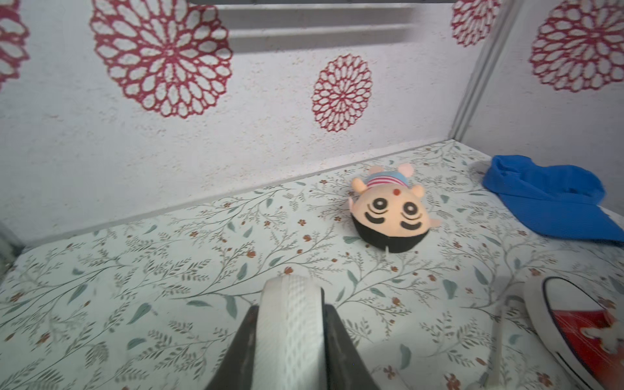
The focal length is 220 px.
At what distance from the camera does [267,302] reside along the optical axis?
8.5 centimetres

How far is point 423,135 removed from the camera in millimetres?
702

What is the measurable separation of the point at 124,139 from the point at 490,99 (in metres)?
0.969

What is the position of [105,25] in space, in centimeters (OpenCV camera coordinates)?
(-28.5, -23.6, 32.4)

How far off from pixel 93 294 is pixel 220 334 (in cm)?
21.8

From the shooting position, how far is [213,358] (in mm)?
266

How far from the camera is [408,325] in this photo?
0.289 metres

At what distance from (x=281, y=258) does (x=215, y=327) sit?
0.132m

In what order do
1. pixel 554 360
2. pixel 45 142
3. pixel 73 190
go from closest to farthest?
1. pixel 554 360
2. pixel 45 142
3. pixel 73 190

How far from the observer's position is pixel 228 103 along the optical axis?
0.440 meters

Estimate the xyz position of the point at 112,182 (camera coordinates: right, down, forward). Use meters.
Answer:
(-0.363, -0.020, 0.430)

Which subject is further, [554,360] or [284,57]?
[284,57]

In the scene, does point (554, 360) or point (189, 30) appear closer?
point (554, 360)

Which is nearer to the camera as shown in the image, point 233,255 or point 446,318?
point 446,318

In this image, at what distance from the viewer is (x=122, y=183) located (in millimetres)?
437

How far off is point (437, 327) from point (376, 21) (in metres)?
0.547

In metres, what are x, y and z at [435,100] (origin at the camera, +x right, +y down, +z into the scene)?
(0.412, -0.258, 0.647)

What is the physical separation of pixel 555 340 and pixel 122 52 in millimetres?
699

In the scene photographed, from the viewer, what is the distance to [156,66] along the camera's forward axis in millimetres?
370

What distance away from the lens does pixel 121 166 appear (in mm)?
423

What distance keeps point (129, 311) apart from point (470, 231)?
578 millimetres

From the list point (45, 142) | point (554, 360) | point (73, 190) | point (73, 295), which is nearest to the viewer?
point (554, 360)

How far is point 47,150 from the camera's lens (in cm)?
36.7
